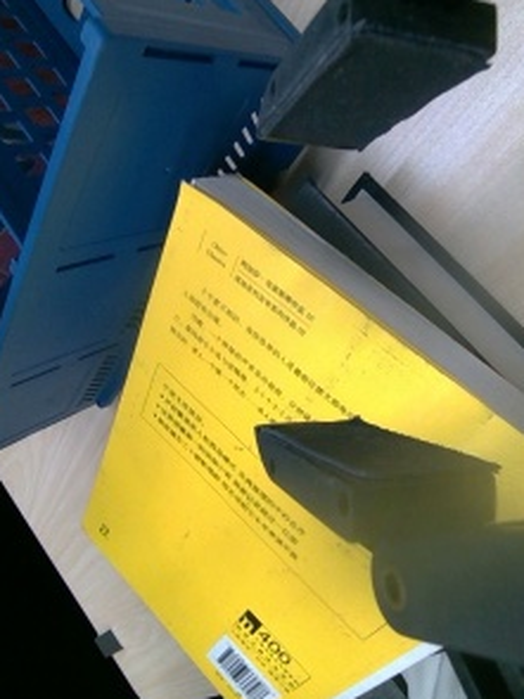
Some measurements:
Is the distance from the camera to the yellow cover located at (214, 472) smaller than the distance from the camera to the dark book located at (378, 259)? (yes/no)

No

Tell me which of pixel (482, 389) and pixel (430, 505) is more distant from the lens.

Pixel (482, 389)

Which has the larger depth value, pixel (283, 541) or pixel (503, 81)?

Pixel (283, 541)

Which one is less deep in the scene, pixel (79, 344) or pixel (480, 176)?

Pixel (480, 176)

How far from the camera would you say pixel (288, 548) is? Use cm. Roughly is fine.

19 cm

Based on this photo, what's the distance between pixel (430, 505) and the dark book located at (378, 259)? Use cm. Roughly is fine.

9 cm

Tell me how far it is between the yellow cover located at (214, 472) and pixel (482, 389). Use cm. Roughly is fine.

11 cm

